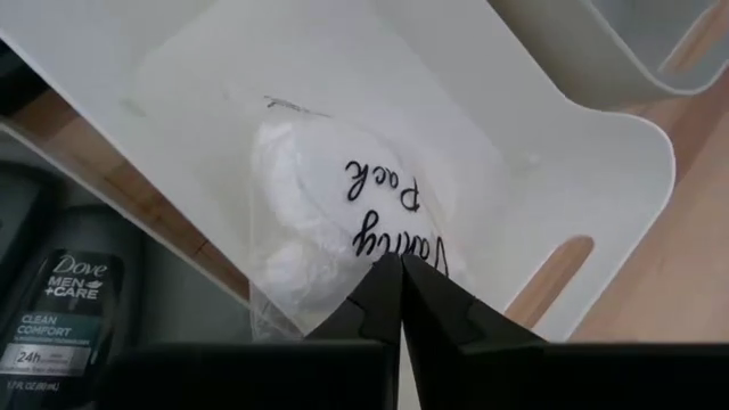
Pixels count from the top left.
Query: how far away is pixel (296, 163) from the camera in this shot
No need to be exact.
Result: In this image, the depth of pixel (296, 163) is roughly 11 centimeters.
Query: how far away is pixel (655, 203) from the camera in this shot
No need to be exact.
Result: In this image, the depth of pixel (655, 203) is roughly 13 centimeters.
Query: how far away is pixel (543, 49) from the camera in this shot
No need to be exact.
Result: In this image, the depth of pixel (543, 49) is roughly 15 centimeters.
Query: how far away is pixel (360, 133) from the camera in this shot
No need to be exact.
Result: In this image, the depth of pixel (360, 133) is roughly 13 centimeters.
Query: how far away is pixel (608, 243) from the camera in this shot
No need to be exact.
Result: In this image, the depth of pixel (608, 243) is roughly 13 centimeters.
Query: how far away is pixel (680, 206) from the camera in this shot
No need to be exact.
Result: In this image, the depth of pixel (680, 206) is roughly 24 centimeters.
